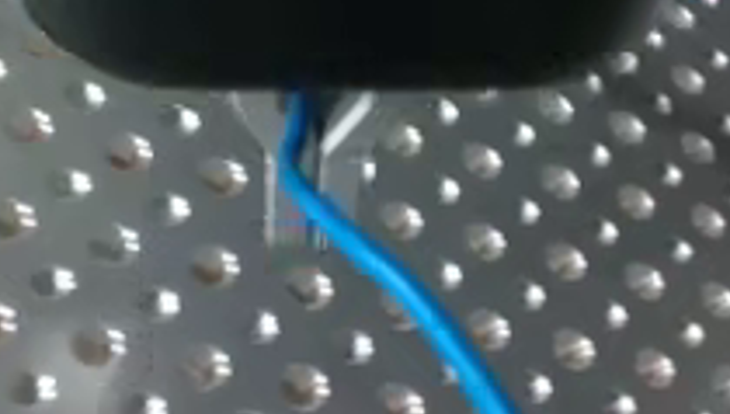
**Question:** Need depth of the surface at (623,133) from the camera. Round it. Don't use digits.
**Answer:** Twenty-six centimetres.

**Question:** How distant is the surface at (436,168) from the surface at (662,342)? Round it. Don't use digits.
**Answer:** Six centimetres.

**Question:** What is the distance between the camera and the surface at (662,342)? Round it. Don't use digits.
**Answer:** Twenty-four centimetres.

